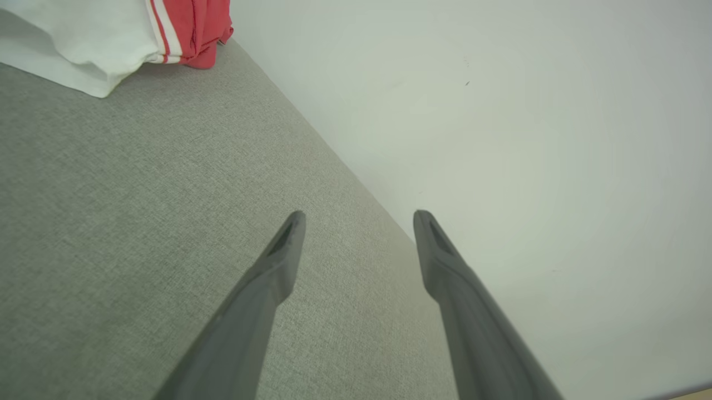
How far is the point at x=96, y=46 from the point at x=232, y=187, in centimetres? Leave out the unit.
12.3
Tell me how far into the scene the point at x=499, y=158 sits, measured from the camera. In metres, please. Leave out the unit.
0.585
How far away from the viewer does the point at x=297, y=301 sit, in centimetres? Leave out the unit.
21.4
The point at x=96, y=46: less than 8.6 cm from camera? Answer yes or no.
No
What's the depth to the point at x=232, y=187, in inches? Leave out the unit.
8.6
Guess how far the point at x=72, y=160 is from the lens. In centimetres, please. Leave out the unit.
14.1
